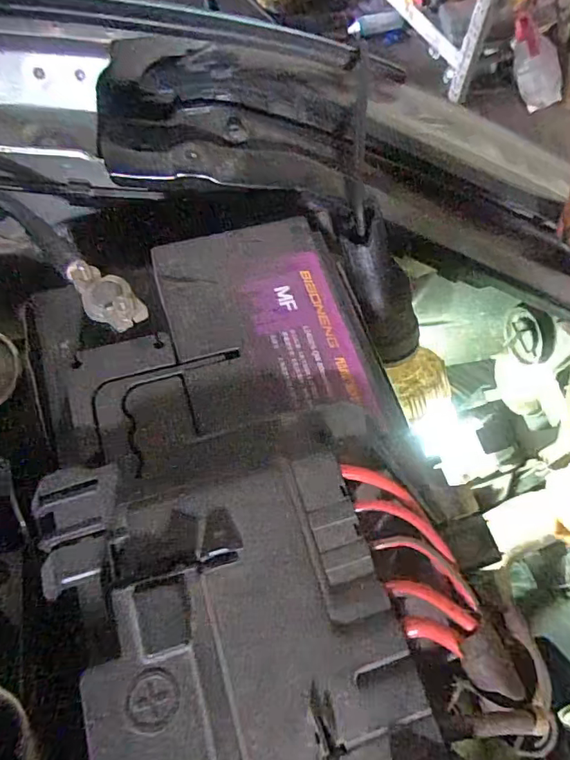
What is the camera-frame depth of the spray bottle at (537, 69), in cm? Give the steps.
Edges: (522, 11), (546, 108)
Real size across the line of sight ≈ 29.7 cm
Apparent size = √((546 - 522)² + (108 - 11)²) = 100 px
Focal length ≈ 510 px
Depth = focal length × real size / apparent size = 510 × 29.7 / 100 = 151.5 cm
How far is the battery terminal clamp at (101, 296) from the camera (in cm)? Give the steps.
Edges: (77, 259), (131, 328)
Real size across the line of sight ≈ 4.5 cm
Apparent size = √((131 - 77)² + (328 - 259)²) = 88 px
Depth = focal length × real size / apparent size = 510 × 4.5 / 88 = 26.1 cm
